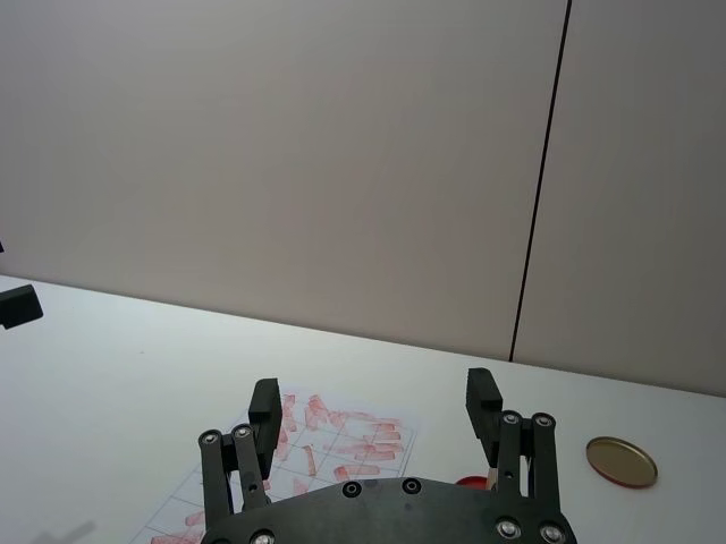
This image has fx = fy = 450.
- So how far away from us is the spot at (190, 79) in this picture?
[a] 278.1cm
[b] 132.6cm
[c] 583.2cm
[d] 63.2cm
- [d] 63.2cm
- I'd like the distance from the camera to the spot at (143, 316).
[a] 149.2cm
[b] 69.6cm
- [b] 69.6cm
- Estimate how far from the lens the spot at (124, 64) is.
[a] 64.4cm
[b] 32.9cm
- [a] 64.4cm
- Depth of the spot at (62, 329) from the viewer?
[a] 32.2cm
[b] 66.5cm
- [b] 66.5cm
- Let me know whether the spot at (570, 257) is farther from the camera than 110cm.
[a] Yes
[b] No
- [b] No
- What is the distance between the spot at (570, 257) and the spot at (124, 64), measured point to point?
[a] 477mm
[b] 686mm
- [b] 686mm
